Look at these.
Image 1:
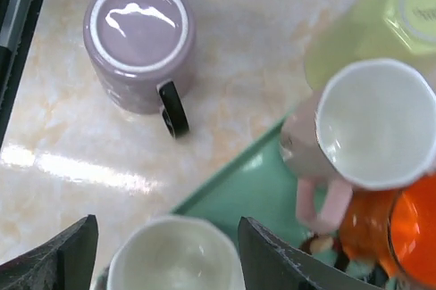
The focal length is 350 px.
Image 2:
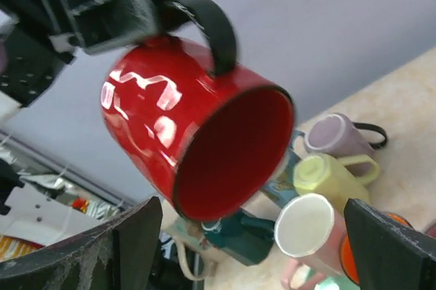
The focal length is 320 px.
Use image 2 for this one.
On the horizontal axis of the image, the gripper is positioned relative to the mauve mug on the left.
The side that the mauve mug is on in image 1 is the left.
